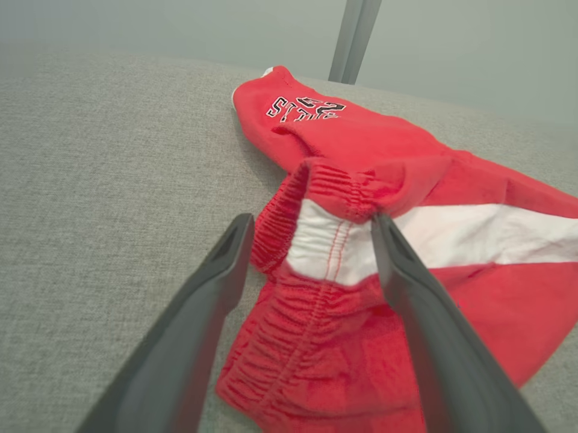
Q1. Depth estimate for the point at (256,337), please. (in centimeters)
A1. roughly 11.5 centimeters

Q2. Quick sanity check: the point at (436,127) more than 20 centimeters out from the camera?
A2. yes

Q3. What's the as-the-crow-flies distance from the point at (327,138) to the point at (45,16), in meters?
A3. roughly 0.630 meters

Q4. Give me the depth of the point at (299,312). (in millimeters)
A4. roughly 115 millimeters

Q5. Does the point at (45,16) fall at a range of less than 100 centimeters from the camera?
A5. yes

